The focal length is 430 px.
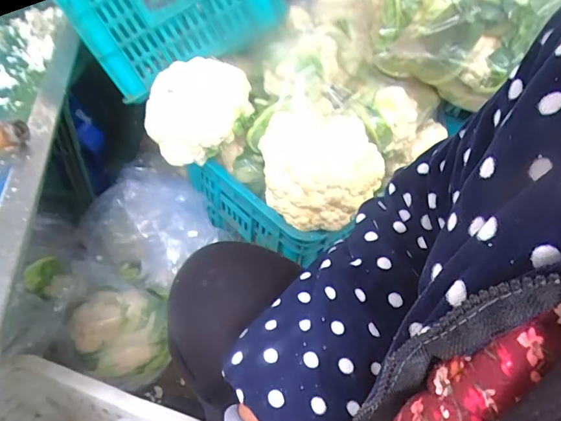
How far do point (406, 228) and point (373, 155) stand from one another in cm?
34.3

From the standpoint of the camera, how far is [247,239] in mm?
788

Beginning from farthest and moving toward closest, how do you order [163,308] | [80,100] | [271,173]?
[80,100] > [163,308] > [271,173]

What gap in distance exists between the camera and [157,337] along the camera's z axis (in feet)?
2.323

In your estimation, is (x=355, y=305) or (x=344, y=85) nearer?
(x=355, y=305)

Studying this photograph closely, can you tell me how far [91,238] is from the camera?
78.7cm

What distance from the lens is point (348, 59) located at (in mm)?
821

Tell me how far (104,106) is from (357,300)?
987 millimetres

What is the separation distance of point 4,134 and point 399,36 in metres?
0.570

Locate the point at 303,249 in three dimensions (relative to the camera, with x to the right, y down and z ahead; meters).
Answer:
(0.035, 0.060, 0.655)

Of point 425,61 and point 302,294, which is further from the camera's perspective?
point 425,61

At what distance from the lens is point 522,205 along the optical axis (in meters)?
0.143

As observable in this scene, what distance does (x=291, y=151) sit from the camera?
0.676m

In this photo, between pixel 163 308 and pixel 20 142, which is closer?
pixel 20 142

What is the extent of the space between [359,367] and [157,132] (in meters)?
0.578

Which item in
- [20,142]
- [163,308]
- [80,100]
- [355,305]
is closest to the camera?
[355,305]

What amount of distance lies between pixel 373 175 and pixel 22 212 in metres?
0.444

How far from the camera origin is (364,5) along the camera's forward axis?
71.6 centimetres

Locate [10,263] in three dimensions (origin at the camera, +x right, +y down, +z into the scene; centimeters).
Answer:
(-24.6, 4.9, 39.3)

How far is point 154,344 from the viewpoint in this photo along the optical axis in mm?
704

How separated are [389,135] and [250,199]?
0.863ft

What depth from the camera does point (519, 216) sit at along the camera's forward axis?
142mm

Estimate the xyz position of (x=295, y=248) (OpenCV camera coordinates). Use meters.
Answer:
(0.022, 0.058, 0.662)
